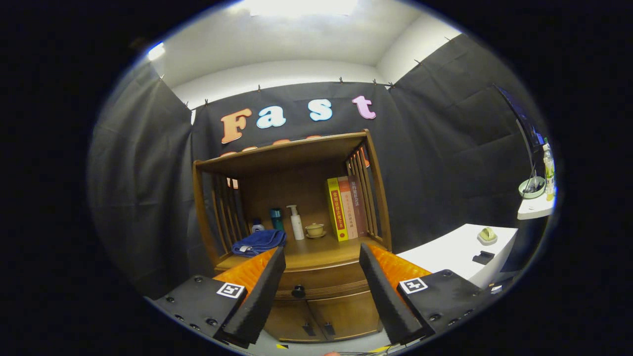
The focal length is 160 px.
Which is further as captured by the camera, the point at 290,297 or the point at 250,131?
the point at 250,131

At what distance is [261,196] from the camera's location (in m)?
0.75

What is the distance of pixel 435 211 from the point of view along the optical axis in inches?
47.10

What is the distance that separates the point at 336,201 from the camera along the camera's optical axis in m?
0.59

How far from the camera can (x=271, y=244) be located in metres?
0.50

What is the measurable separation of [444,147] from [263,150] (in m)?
1.38

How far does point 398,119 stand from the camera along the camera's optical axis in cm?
143.7

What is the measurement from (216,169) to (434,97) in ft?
5.66

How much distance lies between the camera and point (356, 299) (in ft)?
1.15

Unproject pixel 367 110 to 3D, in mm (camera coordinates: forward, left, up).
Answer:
(1405, -451, 846)

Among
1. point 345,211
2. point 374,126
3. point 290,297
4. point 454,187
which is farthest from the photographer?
point 374,126

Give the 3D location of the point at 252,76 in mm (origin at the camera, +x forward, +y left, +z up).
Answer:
(1401, 836, 1492)

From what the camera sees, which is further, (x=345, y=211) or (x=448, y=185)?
(x=448, y=185)

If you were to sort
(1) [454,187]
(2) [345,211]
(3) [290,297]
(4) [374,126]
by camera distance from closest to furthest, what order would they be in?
1. (3) [290,297]
2. (2) [345,211]
3. (1) [454,187]
4. (4) [374,126]

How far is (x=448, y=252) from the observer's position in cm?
43.4

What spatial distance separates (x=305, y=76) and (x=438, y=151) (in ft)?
5.70

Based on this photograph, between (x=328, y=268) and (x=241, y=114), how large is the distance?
4.516ft

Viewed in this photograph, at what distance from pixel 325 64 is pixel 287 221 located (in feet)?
7.74

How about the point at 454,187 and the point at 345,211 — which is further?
the point at 454,187

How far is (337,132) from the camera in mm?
1284

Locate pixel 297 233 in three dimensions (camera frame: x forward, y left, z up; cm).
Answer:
(68.9, 10.5, -24.9)

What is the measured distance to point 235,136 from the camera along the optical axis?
3.534 ft

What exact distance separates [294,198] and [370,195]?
14.20 inches
